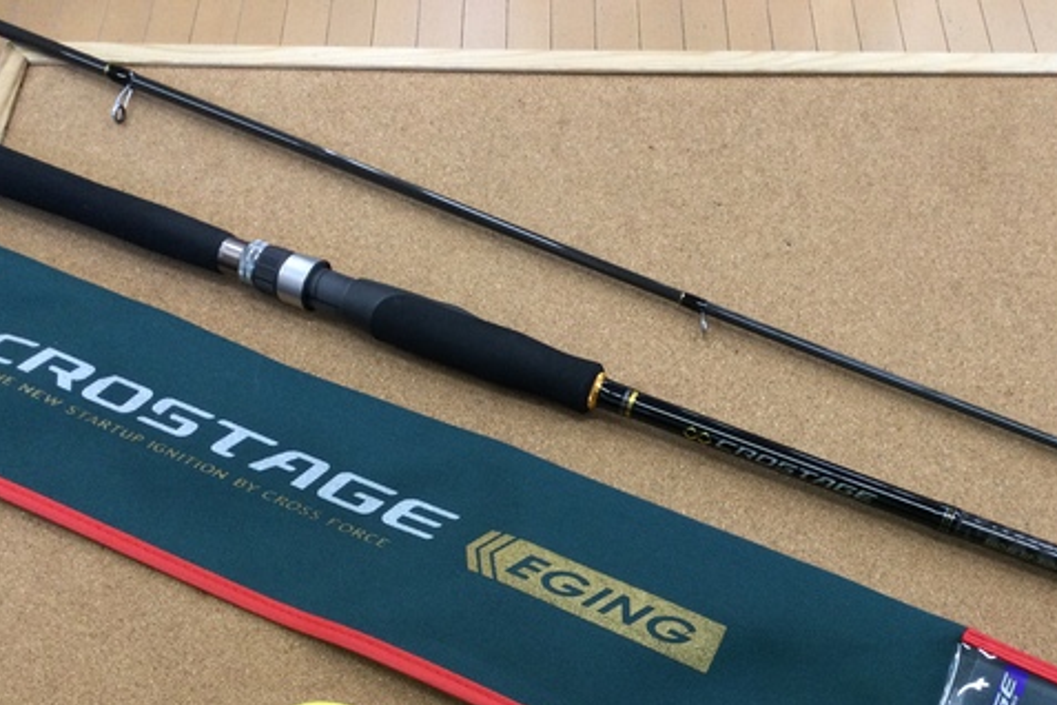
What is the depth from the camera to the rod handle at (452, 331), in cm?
49.3
